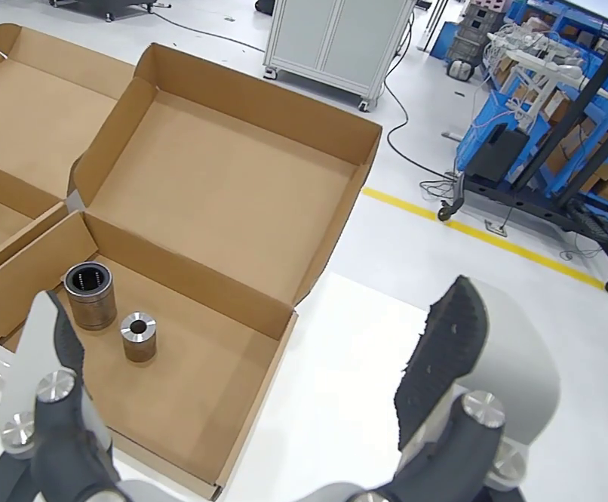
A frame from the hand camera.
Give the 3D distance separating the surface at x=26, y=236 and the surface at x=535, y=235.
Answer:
2508 millimeters
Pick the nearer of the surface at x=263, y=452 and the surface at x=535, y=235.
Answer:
the surface at x=263, y=452
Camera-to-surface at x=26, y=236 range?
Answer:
401 millimeters
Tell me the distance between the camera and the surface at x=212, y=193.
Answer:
469 millimeters
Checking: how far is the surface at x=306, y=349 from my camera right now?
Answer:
484 millimeters
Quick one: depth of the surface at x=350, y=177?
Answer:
494 millimeters
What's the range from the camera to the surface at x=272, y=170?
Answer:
485 millimeters
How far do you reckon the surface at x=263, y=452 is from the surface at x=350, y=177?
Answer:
352 millimeters
